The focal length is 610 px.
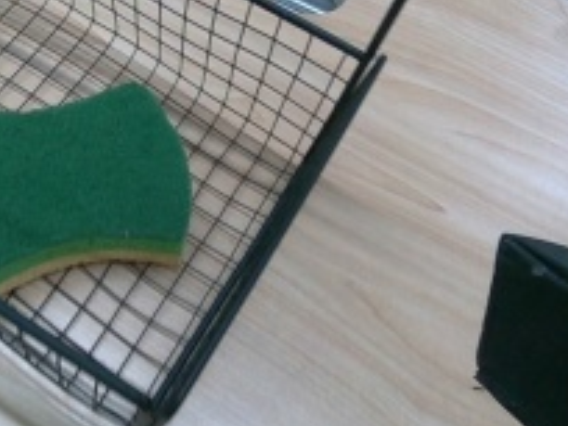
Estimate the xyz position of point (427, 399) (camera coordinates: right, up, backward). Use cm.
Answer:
(5.3, -7.1, -24.5)

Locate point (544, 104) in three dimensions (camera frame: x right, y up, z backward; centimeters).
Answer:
(12.9, 5.5, -33.9)

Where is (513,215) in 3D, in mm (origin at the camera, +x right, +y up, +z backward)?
(101, -1, -299)

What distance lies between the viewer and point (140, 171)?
226 millimetres

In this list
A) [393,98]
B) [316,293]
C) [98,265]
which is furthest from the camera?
[393,98]

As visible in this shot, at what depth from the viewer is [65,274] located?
8.84 inches

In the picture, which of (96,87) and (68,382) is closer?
(68,382)

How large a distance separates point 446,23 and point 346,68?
0.072 metres

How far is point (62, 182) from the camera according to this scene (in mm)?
215

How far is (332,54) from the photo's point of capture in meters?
0.319

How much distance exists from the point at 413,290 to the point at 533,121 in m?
0.123

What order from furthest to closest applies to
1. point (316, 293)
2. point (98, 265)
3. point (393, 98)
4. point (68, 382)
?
1. point (393, 98)
2. point (316, 293)
3. point (98, 265)
4. point (68, 382)

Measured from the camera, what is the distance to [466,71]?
0.337 metres

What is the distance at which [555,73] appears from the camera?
1.157ft

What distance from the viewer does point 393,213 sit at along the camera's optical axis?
0.924ft

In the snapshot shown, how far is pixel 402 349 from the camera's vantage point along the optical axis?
0.826 feet

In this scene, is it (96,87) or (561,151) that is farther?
(561,151)

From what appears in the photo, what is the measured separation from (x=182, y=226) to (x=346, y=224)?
0.263ft

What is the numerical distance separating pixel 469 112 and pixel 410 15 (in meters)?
0.066

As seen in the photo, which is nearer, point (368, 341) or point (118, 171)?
point (118, 171)

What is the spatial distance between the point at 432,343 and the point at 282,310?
61 mm

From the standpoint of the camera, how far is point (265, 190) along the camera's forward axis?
26.8cm
